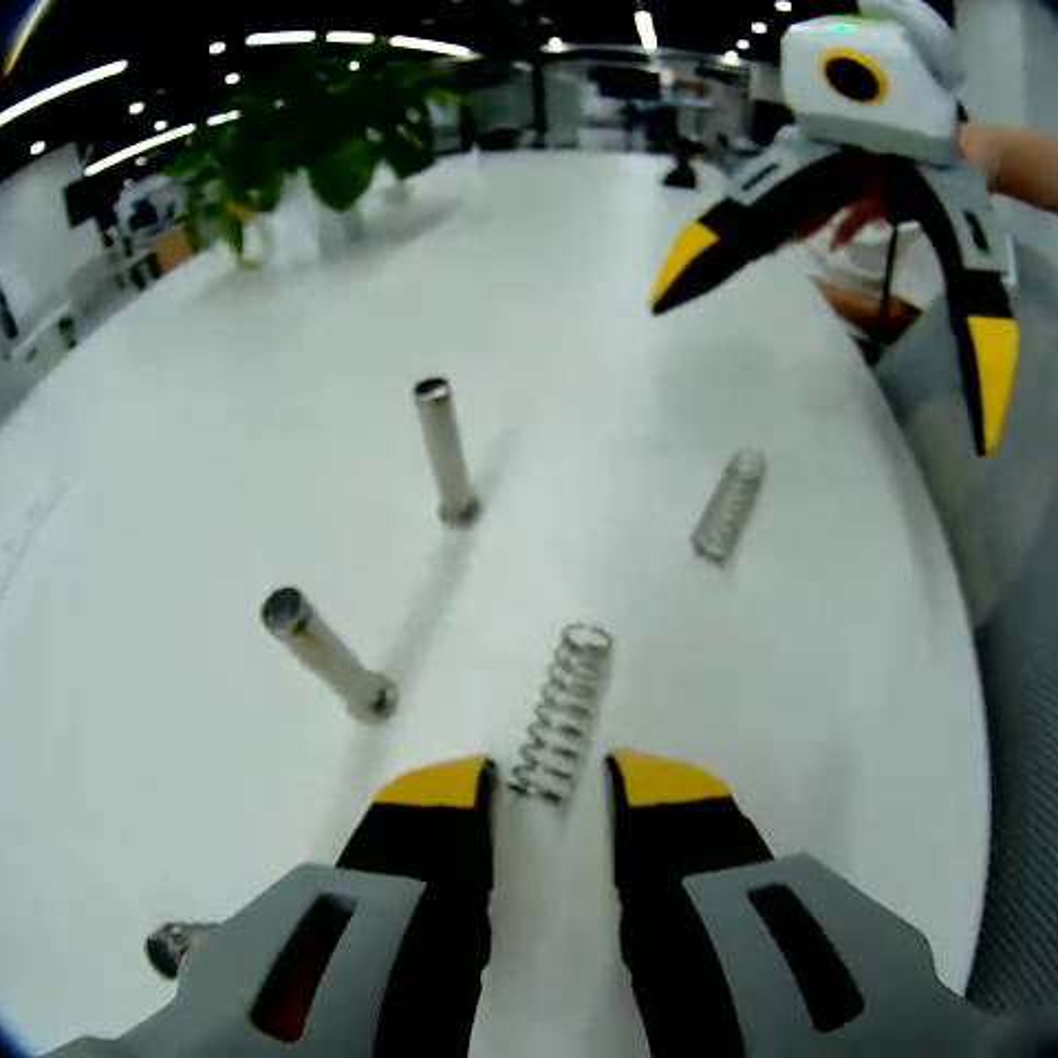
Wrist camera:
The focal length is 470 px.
To grasp the spring at (560, 708), the gripper must open about 1.9 centimetres.
The spring at (560, 708) lies at roughly 13.0 centimetres from the camera.
